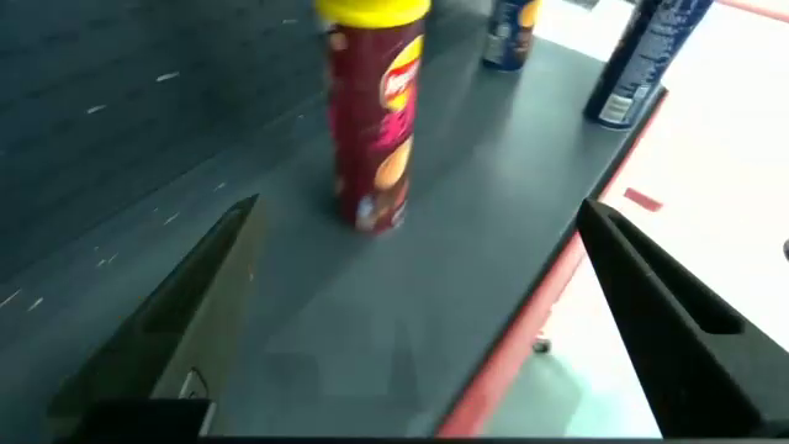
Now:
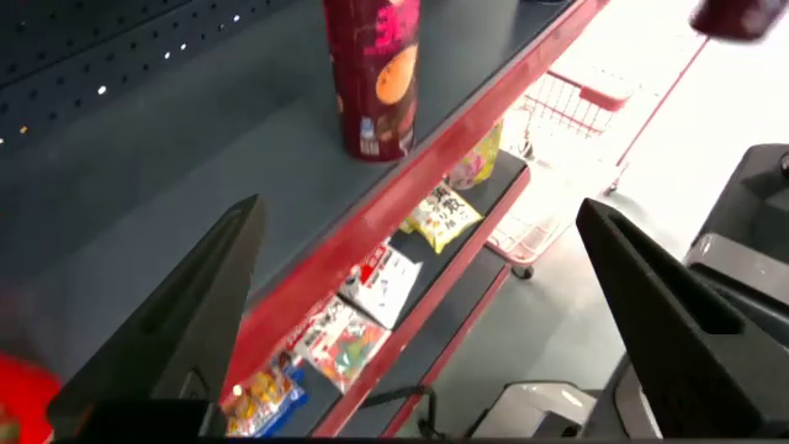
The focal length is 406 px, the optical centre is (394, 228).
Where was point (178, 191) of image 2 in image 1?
[237, 389]
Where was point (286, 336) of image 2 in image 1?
out of view
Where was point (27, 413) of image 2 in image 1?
out of view
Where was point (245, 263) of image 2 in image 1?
on the gripper
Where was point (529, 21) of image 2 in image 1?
[597, 155]
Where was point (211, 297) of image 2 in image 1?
on the gripper
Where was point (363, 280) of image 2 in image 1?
hidden
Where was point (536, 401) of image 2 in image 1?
out of view
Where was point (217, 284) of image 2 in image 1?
on the gripper
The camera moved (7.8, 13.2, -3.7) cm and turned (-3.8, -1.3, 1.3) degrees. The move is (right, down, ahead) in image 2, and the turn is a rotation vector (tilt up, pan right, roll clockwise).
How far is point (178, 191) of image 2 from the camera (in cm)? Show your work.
Same point in image 1: (237, 389)
Lens distortion: small
Corrected for the turn = (237, 389) rotated by (3.8, 1.3, -1.3) degrees = (254, 361)
Parallax in y = 361 − 191 = 170 px
Pixels from centre = 361 − 228 = 133 px
Depth = (focal length × move down − pixels from centre × move ahead) ÷ parallax = (406 × 13.2 − 133 × (-3.7)) ÷ 170 = (5359.2 − (-492.1)) ÷ 170 = 5851.3 ÷ 170 = 34.4 cm
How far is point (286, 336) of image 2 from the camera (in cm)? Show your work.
Same point in image 1: out of view, so can't triangulate
Estimated depth ≈ 30.0 cm
